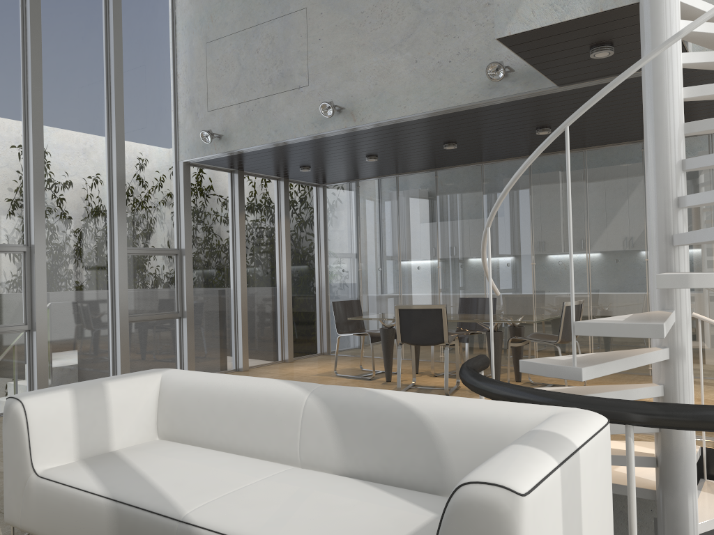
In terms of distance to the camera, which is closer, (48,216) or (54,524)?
(54,524)

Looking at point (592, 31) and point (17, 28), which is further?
point (17, 28)

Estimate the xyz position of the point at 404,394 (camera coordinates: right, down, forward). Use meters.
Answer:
(0.20, 0.54, 2.65)

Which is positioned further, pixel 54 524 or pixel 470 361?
pixel 470 361

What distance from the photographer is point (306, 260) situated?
9.57 m

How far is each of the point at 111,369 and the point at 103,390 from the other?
387 centimetres

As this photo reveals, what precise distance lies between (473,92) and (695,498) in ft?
11.5

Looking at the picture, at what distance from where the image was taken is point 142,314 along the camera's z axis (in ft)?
23.4

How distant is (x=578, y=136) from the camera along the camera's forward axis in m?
6.80

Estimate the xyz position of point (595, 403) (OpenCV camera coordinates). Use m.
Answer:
(0.97, 0.55, 2.52)

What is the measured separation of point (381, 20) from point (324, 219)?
4.29 m

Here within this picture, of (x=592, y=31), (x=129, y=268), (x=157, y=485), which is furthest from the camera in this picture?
(x=129, y=268)

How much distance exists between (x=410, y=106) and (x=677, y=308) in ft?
10.5

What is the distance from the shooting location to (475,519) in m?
1.55

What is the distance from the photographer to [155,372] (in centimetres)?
353

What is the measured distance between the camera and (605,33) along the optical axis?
385 centimetres

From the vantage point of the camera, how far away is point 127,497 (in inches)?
96.9

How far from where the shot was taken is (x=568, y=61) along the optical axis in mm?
4346

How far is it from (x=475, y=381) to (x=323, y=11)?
4.56 meters

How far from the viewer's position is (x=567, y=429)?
1994mm

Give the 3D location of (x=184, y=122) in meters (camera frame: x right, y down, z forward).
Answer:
(-2.10, -1.76, 7.52)

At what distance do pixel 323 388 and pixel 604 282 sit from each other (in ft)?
17.9

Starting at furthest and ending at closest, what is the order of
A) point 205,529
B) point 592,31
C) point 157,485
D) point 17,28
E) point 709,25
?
point 17,28 > point 592,31 > point 709,25 > point 157,485 > point 205,529
